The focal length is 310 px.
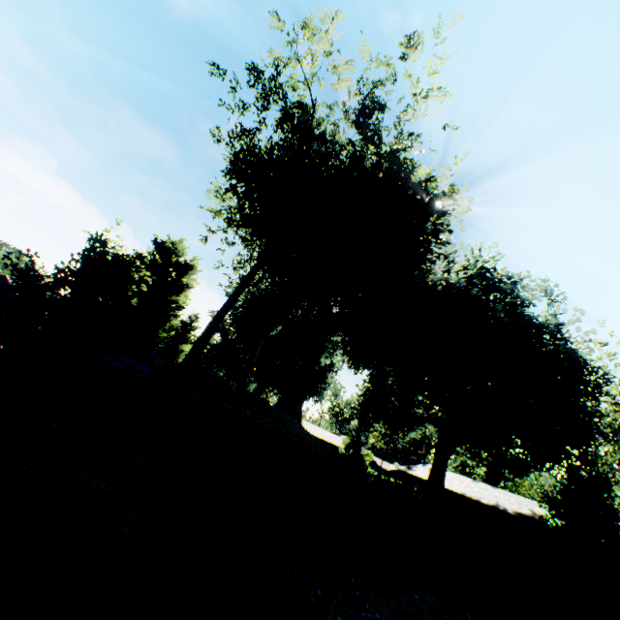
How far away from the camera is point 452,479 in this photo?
39062 millimetres

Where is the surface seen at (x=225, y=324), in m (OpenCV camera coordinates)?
(-16.41, 2.72, 60.03)

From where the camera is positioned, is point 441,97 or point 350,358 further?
point 350,358

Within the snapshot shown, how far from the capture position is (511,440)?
3338cm

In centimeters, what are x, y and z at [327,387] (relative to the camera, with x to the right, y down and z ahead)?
(326, 1401, 5641)

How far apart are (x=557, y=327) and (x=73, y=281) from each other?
3502 centimetres

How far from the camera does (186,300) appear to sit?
172ft

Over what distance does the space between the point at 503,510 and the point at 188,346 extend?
5287 centimetres

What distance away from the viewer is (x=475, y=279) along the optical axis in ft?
86.0

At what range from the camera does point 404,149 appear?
18.3 meters

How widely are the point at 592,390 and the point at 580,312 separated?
9.13m

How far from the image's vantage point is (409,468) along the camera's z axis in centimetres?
4209

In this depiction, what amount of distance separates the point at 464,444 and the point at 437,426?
3.58 m

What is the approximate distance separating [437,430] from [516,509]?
31.8 ft

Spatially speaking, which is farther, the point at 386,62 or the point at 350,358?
the point at 350,358

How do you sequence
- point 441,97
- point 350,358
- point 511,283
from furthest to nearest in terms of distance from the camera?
point 350,358
point 511,283
point 441,97

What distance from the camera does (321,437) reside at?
74.2 meters

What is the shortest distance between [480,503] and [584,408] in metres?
15.2

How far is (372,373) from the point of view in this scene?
41500 millimetres

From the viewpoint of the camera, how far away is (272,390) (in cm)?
6400

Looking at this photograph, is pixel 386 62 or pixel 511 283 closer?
pixel 386 62

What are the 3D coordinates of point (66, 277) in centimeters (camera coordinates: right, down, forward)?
(-626, -83, 796)

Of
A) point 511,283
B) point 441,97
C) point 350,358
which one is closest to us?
point 441,97
